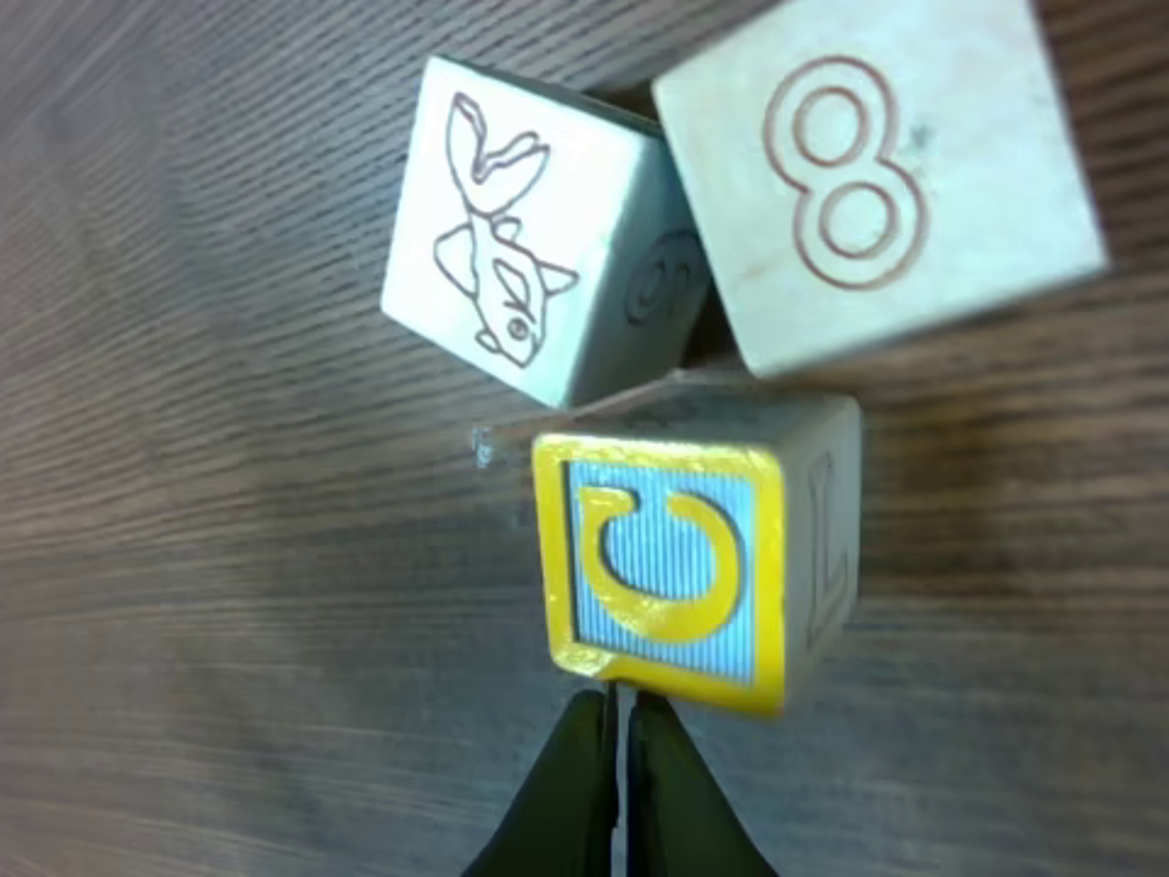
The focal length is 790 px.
Would you mind estimating how wide the yellow cube is? In centimetres, please.
3.9

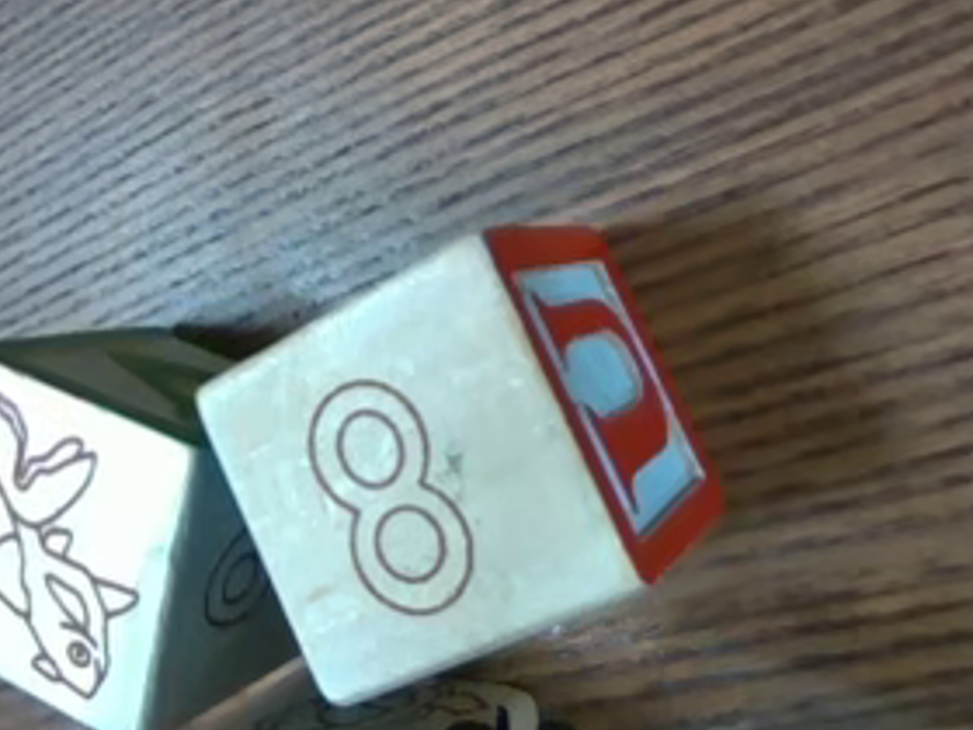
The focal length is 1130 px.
Would you mind estimating how wide the white block at 467,467 is? In centimetres, please.
3.8

